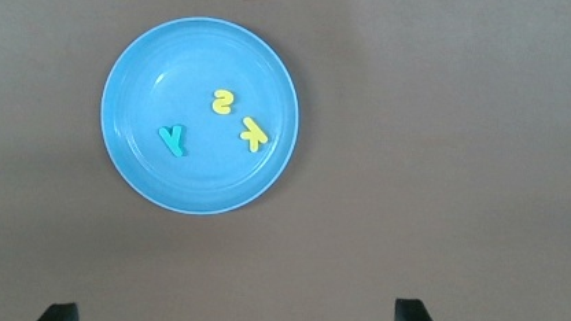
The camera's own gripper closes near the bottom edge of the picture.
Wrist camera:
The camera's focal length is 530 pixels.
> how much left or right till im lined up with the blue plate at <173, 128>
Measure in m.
Around 0.093 metres to the left.
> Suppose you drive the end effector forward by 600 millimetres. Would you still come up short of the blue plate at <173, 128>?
no
